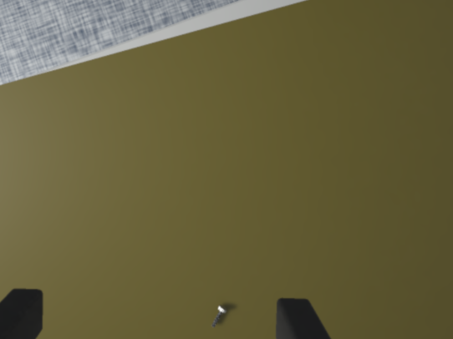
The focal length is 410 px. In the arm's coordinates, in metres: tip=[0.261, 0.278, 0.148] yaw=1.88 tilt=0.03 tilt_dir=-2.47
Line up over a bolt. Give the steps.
Bolt: pixel (219, 314)
Spot straight below the gripper: (184, 189)
Gap right in the picture ≈ 0.032 m
Gap up in the picture ≈ -0.104 m
Picture right, in the arm's axes = (cos(yaw), sin(yaw)) = (cos(1.88), sin(1.88)) = (-0.304, 0.953)
Picture up, in the arm's axes = (-sin(yaw), cos(yaw)) = (-0.953, -0.304)
Move = gap right × picture right + gap up × picture up = 0.032 × (-0.304, 0.953) + (-0.104) × (-0.953, -0.304) = (0.089, 0.062) m
New position = tip + move = (0.261, 0.278) + (0.089, 0.062) = (0.350, 0.340) m
Distance to move = √(0.089² + 0.062²) = 0.108 m
Lined up before the move (within 0.02 m)? 0.108 ≥ 0.02, so no
